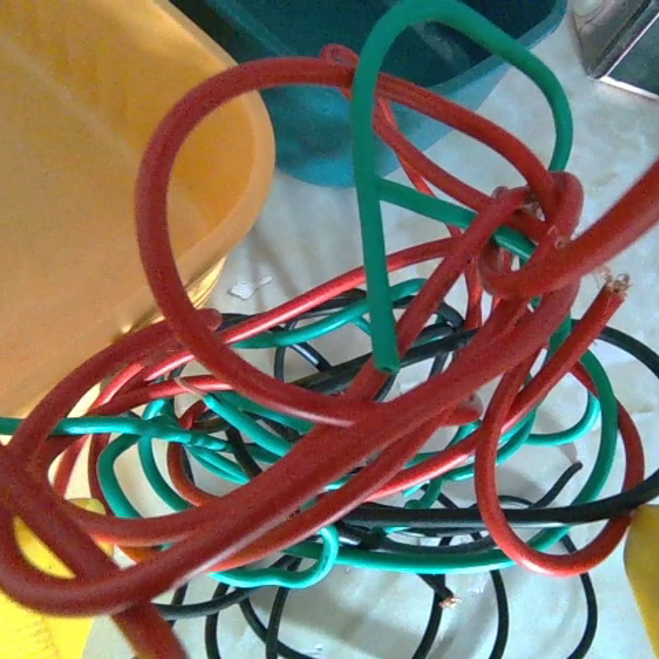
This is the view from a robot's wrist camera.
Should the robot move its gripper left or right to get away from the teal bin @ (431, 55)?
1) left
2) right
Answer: 1)
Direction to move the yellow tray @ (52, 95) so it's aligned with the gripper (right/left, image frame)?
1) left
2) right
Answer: 2)
